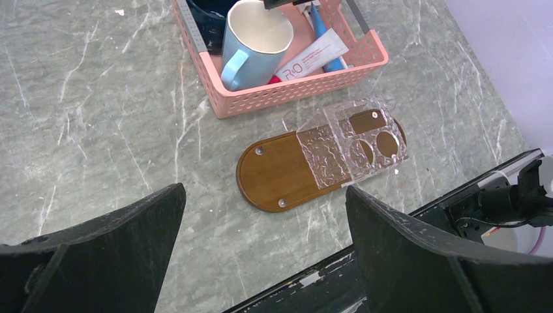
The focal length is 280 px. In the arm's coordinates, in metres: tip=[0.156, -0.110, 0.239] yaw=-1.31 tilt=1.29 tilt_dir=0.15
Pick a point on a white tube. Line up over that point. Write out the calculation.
White tube: pixel (328, 48)
Going straight down, the gripper lands at: (203, 235)
Offset right in the image ≈ 0.164 m
Offset up in the image ≈ 0.303 m
Image right, in the arm's axes = (cos(yaw), sin(yaw)) = (cos(-1.31), sin(-1.31)) = (0.258, -0.966)
Image up, in the arm's axes = (-sin(yaw), cos(yaw)) = (0.966, 0.258)
Move = offset right * image right + offset up * image up = 0.164 * (0.258, -0.966) + 0.303 * (0.966, 0.258) = (0.335, -0.080) m
New position = tip + move = (0.156, -0.110) + (0.335, -0.080) = (0.491, -0.190) m
Distance to move = sqrt(0.335^2 + (-0.080)^2) = 0.344 m
Lined up already (within 0.02 m)? 0.344 >= 0.02, so no
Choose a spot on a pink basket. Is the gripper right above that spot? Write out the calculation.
Pink basket: pixel (365, 55)
Going straight down, the gripper lands at: (203, 235)
Offset right in the image ≈ 0.225 m
Offset up in the image ≈ 0.297 m
Image right, in the arm's axes = (cos(yaw), sin(yaw)) = (cos(-1.31), sin(-1.31)) = (0.258, -0.966)
Image up, in the arm's axes = (-sin(yaw), cos(yaw)) = (0.966, 0.258)
Move = offset right * image right + offset up * image up = 0.225 * (0.258, -0.966) + 0.297 * (0.966, 0.258) = (0.345, -0.141) m
New position = tip + move = (0.156, -0.110) + (0.345, -0.141) = (0.501, -0.251) m
Distance to move = sqrt(0.345^2 + (-0.141)^2) = 0.373 m
Lined up (within 0.02 m)? 0.373 >= 0.02, so no
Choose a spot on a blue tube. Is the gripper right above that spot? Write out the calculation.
Blue tube: pixel (317, 23)
Going straight down, the gripper lands at: (203, 235)
Offset right in the image ≈ 0.149 m
Offset up in the image ≈ 0.360 m
Image right, in the arm's axes = (cos(yaw), sin(yaw)) = (cos(-1.31), sin(-1.31)) = (0.258, -0.966)
Image up, in the arm's axes = (-sin(yaw), cos(yaw)) = (0.966, 0.258)
Move = offset right * image right + offset up * image up = 0.149 * (0.258, -0.966) + 0.360 * (0.966, 0.258) = (0.386, -0.051) m
New position = tip + move = (0.156, -0.110) + (0.386, -0.051) = (0.542, -0.161) m
Distance to move = sqrt(0.386^2 + (-0.051)^2) = 0.389 m
Lined up (within 0.02 m)? 0.389 >= 0.02, so no
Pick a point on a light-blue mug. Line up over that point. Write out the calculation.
Light-blue mug: pixel (258, 29)
Going straight down, the gripper lands at: (203, 235)
Offset right in the image ≈ 0.025 m
Offset up in the image ≈ 0.234 m
Image right, in the arm's axes = (cos(yaw), sin(yaw)) = (cos(-1.31), sin(-1.31)) = (0.258, -0.966)
Image up, in the arm's axes = (-sin(yaw), cos(yaw)) = (0.966, 0.258)
Move = offset right * image right + offset up * image up = 0.025 * (0.258, -0.966) + 0.234 * (0.966, 0.258) = (0.232, 0.036) m
New position = tip + move = (0.156, -0.110) + (0.232, 0.036) = (0.388, -0.074) m
Distance to move = sqrt(0.232^2 + 0.036^2) = 0.235 m
Lined up already (within 0.02 m)? 0.235 >= 0.02, so no
